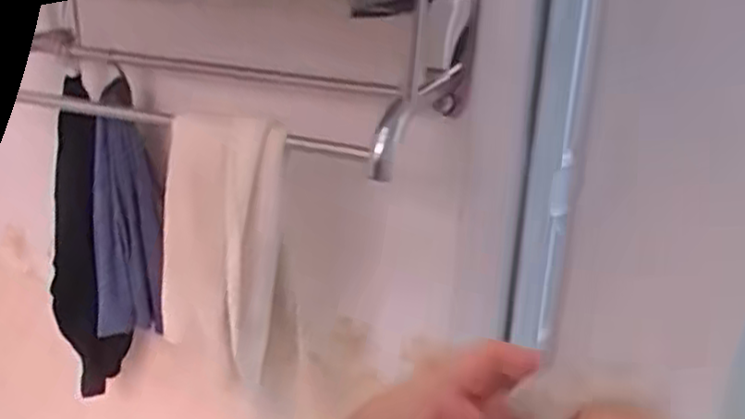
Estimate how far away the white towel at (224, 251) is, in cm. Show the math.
Edges: (259, 119), (246, 384)
Physical size ≈ 27.3 cm
Size in the image = √((259 - 246)² + (384 - 119)²) = 265 px
Focal length ≈ 730 px
Depth = focal length × physical size / size in the image = 730 × 27.3 / 265 = 75.2 cm
